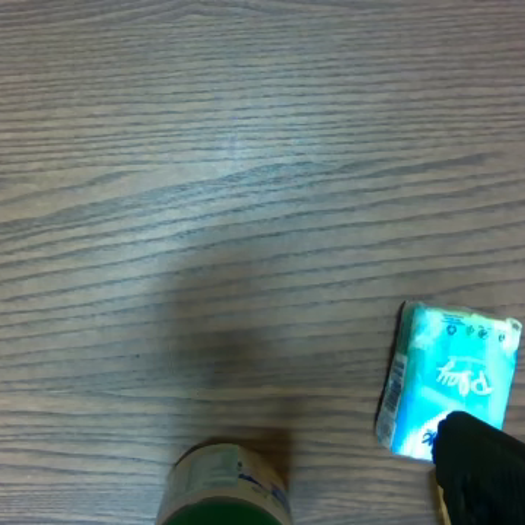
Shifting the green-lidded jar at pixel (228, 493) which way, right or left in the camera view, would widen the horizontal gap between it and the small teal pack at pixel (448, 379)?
left
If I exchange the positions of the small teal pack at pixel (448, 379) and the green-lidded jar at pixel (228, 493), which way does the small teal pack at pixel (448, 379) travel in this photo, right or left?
left
